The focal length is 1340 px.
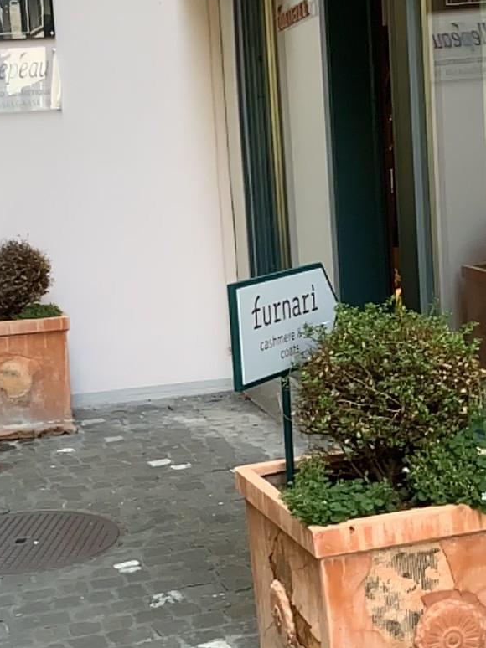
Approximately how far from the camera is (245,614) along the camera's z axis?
374 cm

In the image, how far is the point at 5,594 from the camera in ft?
13.2

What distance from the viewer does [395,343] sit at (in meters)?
2.87

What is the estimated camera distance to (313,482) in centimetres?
291
